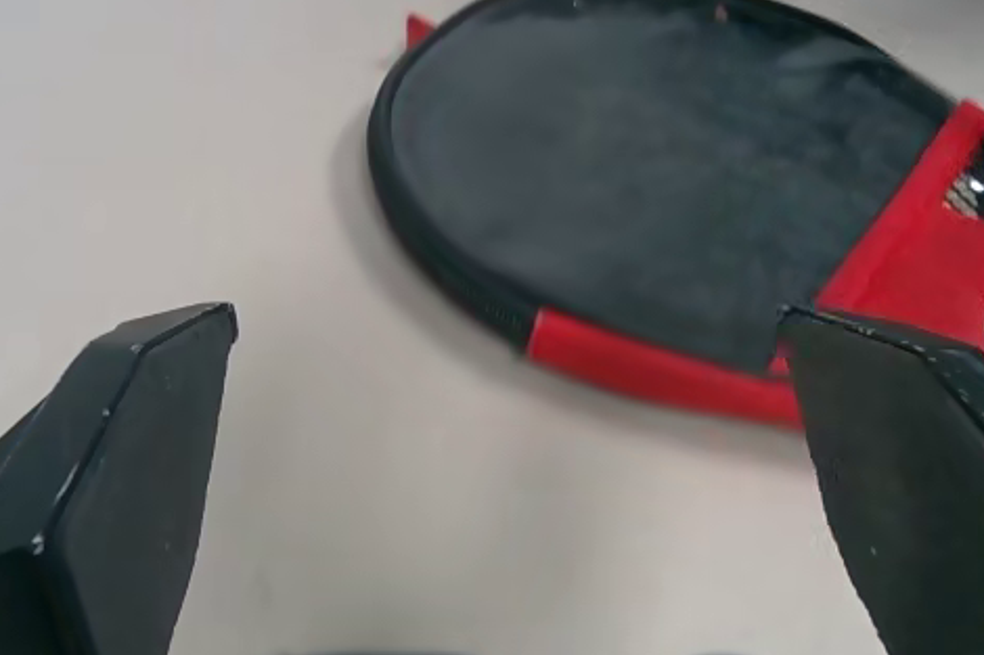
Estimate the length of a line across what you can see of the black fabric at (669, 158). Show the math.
Actual span ≈ 14.6 cm
Opposite edges: (392, 71), (869, 221)
Apparent span = √((869 - 392)² + (221 - 71)²) = 500 px
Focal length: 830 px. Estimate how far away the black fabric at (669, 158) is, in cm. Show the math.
Depth = focal length × actual span / apparent span = 830 × 14.6 / 500 = 24.2 cm
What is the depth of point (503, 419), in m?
0.193
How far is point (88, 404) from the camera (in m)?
0.070
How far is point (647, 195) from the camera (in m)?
0.229
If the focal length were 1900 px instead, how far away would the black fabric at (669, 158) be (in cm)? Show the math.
Depth = focal length × actual span / apparent span = 1900 × 14.6 / 500 = 55.5 cm
